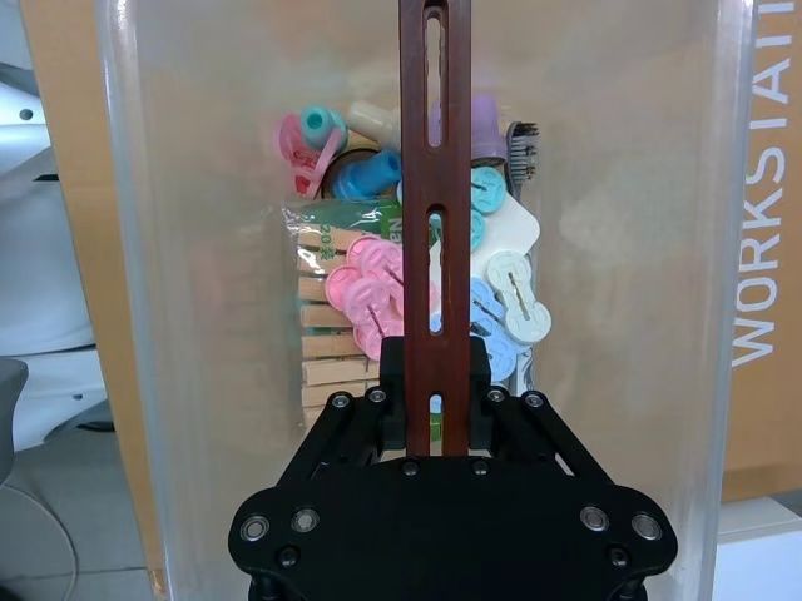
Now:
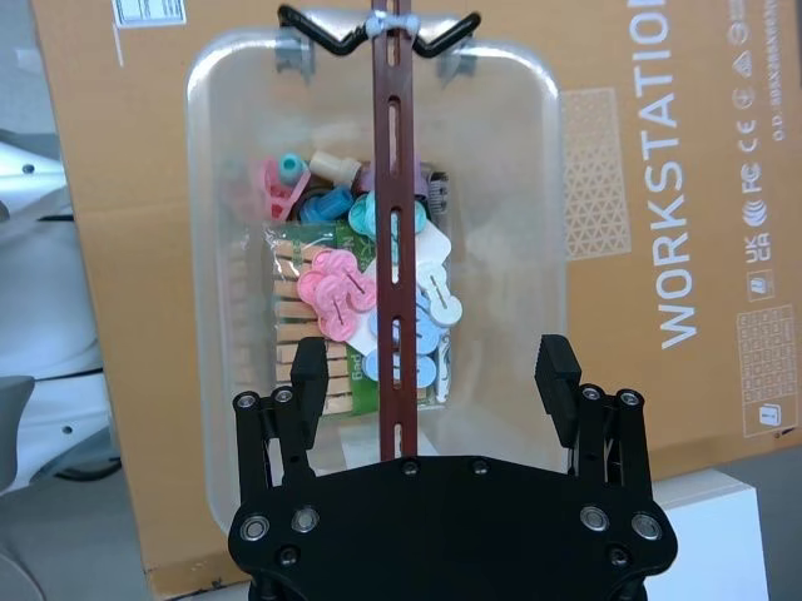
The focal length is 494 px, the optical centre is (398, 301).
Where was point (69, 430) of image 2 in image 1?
[79, 397]
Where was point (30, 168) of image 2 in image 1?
[29, 114]
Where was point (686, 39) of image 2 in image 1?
out of view
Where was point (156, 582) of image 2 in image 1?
[158, 584]
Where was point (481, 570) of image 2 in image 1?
on the gripper
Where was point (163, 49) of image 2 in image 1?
out of view
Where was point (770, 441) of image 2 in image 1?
out of view
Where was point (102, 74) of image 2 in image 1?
[87, 16]
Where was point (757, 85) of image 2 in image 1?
out of view
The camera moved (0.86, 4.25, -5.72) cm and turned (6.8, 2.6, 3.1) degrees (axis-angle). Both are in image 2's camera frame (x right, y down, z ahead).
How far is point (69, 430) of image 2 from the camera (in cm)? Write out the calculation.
Match in image 1: (79, 397)
Lens distortion: small
Without the rotation = (79, 397) rotated by (-6.8, -2.6, -3.1) degrees = (42, 483)
Disparity in y = 483 − 430 = 53 px
Pixels from centre = 483 − 301 = 182 px
Depth = (focal length × move down − pixels from centre × move ahead) ÷ disparity = (494 × 4.25 − 182 × (-5.72)) ÷ 53 = (2099.5 − (-1041.04)) ÷ 53 = 3140.54 ÷ 53 = 59.3 cm
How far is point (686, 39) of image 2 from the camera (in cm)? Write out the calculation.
Match in image 1: out of view, so can't triangulate
Estimated depth ≈ 44.5 cm
